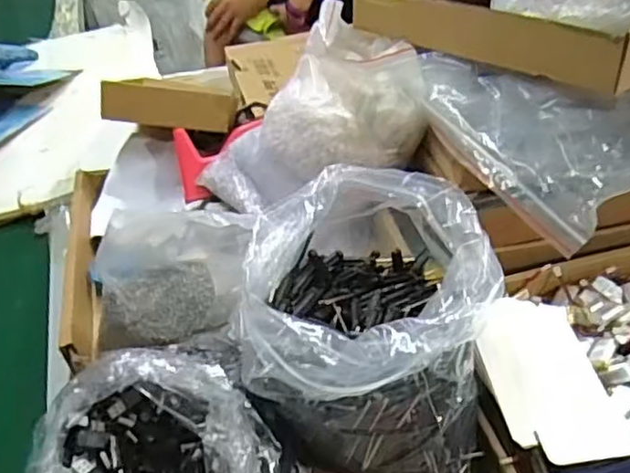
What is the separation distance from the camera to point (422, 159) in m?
0.78

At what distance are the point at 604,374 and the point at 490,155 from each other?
23.1 cm

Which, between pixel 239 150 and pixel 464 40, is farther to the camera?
pixel 239 150

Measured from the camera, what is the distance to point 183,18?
1.94 metres

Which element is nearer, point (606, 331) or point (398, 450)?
point (398, 450)

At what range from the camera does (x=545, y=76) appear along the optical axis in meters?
0.68

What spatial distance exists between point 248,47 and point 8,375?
74.7 cm

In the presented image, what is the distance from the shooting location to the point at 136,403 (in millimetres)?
587

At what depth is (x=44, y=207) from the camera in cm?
95.7

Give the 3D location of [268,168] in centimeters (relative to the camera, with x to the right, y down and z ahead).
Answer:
(-5.4, -8.0, 78.9)

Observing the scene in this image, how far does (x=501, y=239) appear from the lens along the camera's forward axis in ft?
2.64

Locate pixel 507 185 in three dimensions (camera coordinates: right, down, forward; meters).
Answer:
(0.185, -0.049, 0.637)

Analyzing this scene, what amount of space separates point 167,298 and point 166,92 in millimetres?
320

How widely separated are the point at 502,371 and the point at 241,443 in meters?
0.23

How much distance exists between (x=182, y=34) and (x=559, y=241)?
1.59 metres

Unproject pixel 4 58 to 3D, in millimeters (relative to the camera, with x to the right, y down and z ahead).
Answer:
(-548, -313, 1192)

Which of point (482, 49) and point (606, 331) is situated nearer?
point (606, 331)

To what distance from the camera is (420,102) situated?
0.72m

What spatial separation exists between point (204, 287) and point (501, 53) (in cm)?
39.4

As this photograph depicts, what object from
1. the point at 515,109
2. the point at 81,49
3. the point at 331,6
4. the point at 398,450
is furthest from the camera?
the point at 81,49

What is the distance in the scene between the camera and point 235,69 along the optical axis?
3.940 feet

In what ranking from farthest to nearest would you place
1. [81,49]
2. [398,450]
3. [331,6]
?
[81,49] → [331,6] → [398,450]

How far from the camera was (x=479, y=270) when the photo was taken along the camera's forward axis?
0.52m
